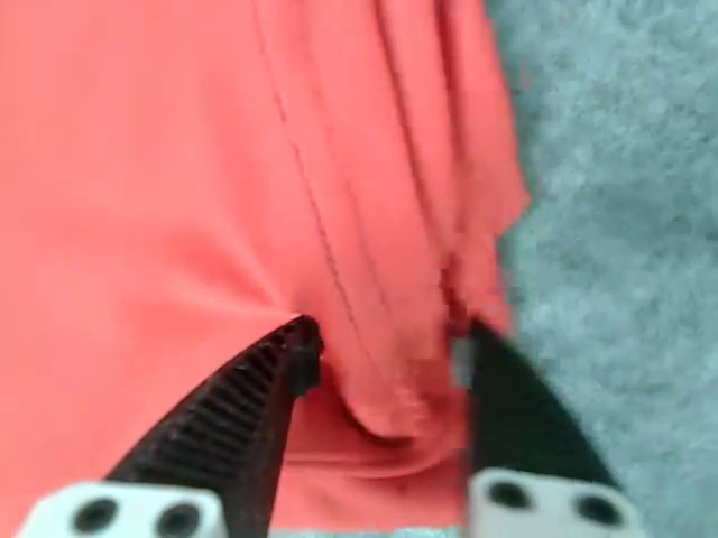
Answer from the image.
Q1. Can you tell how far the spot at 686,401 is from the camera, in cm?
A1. ~14.4 cm.

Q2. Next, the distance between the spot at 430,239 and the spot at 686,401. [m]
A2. ~0.091 m.

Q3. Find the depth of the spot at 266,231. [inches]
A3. ~4.9 in.

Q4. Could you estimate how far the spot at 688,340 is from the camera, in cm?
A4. ~13.3 cm.

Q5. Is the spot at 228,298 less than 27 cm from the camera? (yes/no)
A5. Yes.

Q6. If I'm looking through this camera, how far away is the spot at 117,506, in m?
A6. ~0.073 m.

